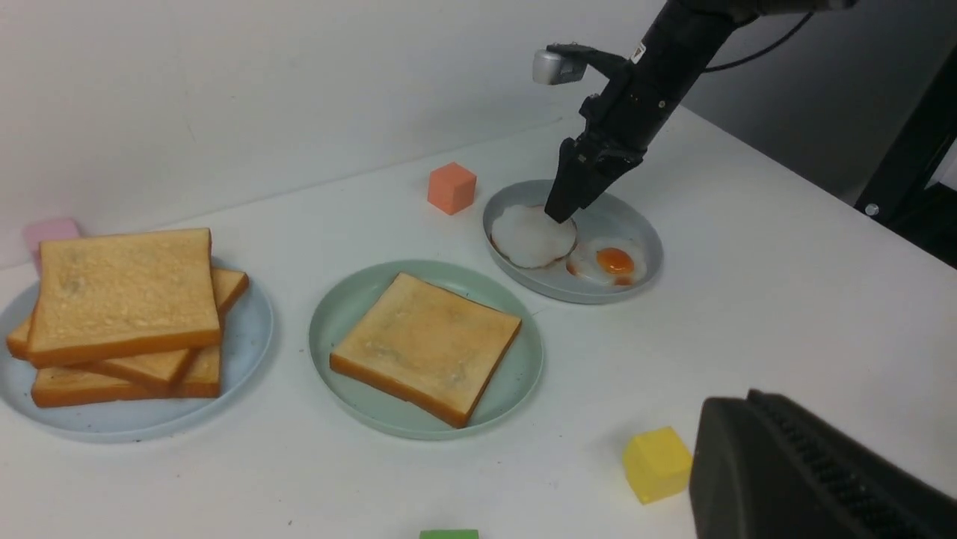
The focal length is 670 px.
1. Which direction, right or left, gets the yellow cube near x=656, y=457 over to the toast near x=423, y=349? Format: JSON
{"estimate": "left"}
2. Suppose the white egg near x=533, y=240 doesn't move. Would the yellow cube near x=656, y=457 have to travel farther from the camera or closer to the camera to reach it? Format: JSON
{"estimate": "farther"}
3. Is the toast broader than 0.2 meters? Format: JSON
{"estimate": false}
